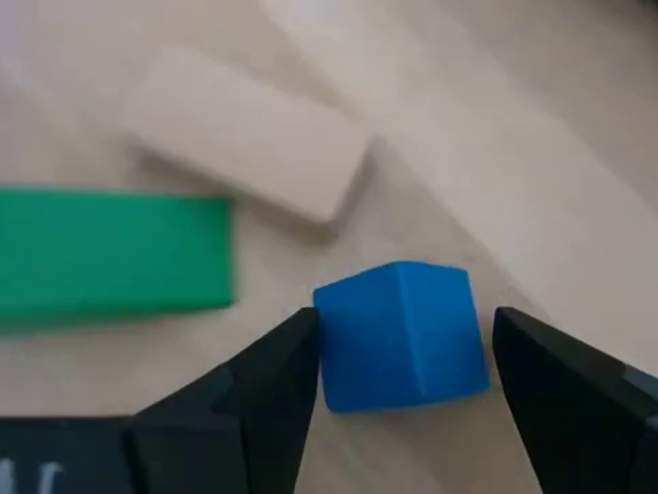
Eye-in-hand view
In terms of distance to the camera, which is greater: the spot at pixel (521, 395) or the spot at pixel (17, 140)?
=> spot at pixel (17, 140)
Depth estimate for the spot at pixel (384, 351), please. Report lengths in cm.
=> 8.5
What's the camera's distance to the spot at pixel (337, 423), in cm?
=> 9.7
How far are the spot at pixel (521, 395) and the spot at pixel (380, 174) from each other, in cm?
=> 6.0
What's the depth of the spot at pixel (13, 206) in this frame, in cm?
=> 9.1
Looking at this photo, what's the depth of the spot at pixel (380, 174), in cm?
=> 11.2
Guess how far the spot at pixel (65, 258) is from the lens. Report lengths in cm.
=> 9.3
